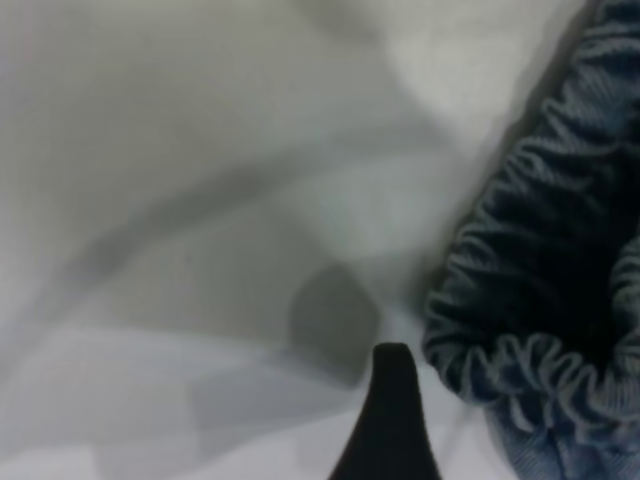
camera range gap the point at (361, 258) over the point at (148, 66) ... 3 cm
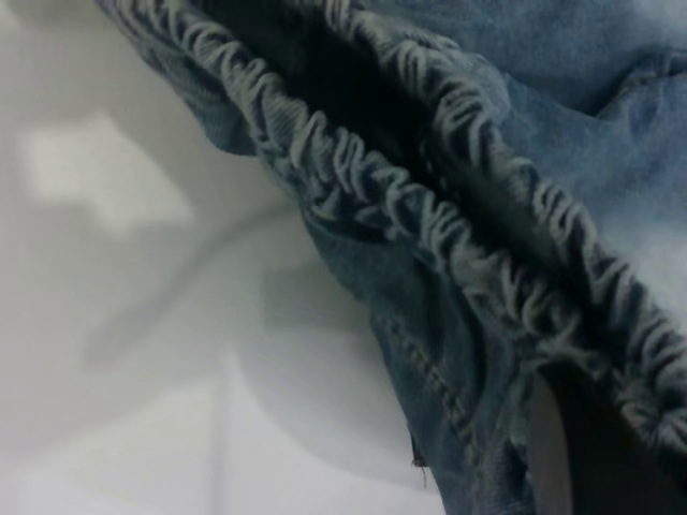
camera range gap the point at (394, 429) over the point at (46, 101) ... 7 cm
